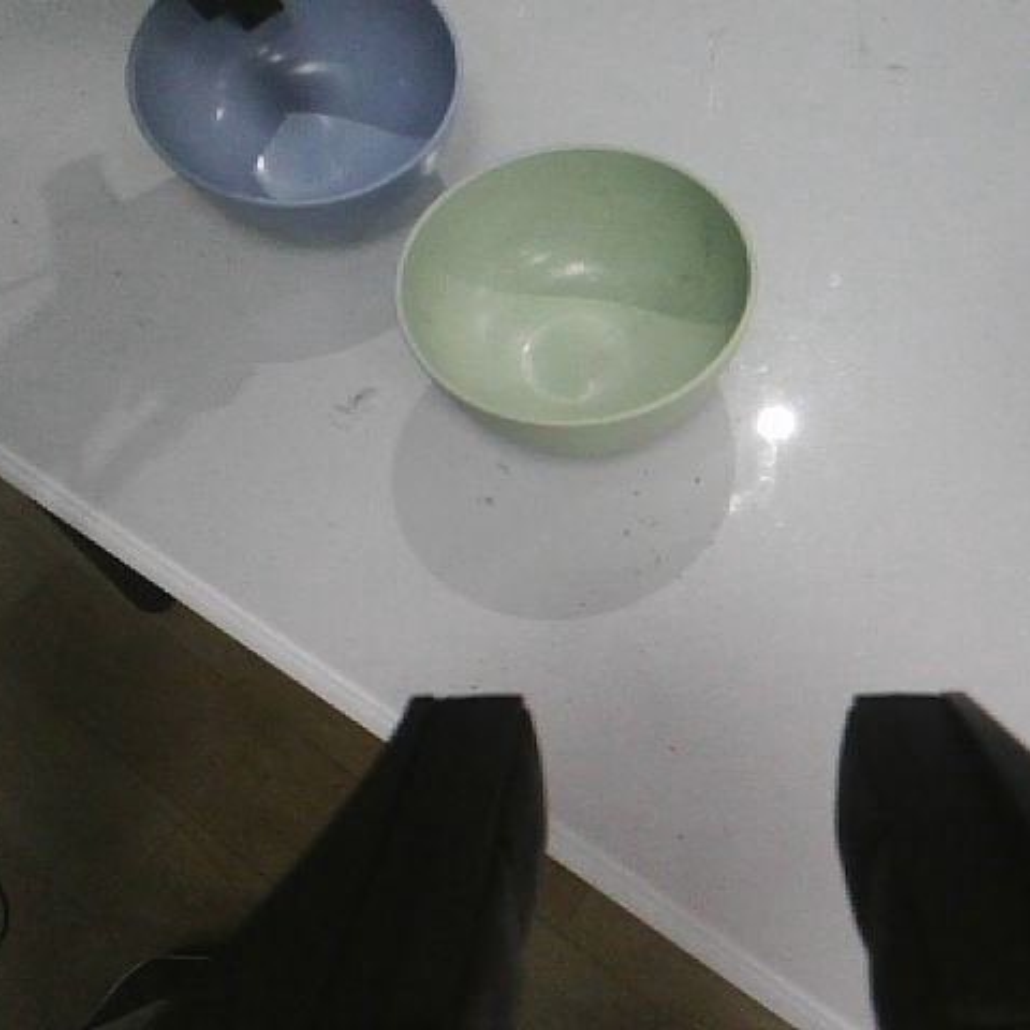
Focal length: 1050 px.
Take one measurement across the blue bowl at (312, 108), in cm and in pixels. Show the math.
Real size ≈ 13.6 cm
Edge pixels: (131, 104), (453, 104)
Size in pixels = 453 - 131 = 322 px
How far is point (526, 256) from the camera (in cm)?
44.1
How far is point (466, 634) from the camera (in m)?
0.390
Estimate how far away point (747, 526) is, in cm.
41.0
